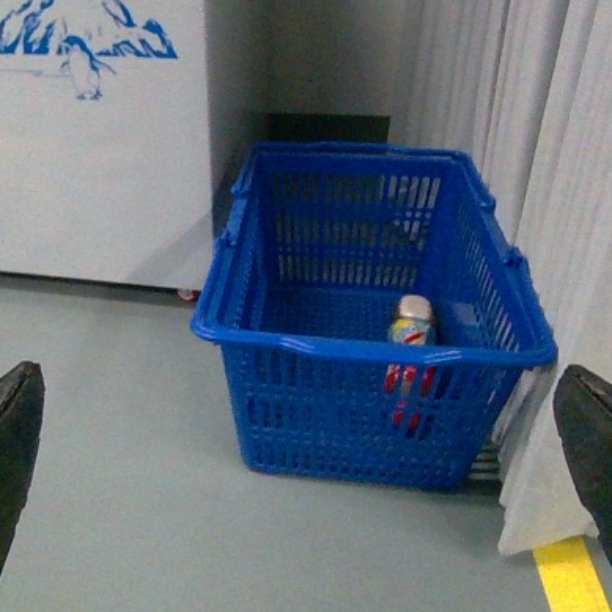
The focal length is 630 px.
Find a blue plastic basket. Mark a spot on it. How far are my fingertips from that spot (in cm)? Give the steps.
Where the fingertips would meet: at (291, 387), depth ≈ 10.0 cm
Blue plastic basket: at (339, 230), depth ≈ 93.7 cm
Ahead = object depth − fingertip depth = 93.7 − 10.0 = 83.7 cm
Right of the fingertips ≈ 13.6 cm
Down from the fingertips ≈ -4.7 cm
Total distance = √(ahead² + right² + down²) = √(83.7² + 13.6² + (-4.7)²) = 84.9 cm
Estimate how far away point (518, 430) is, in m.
0.634
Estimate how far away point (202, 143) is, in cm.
78.6
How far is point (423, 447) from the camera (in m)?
0.655
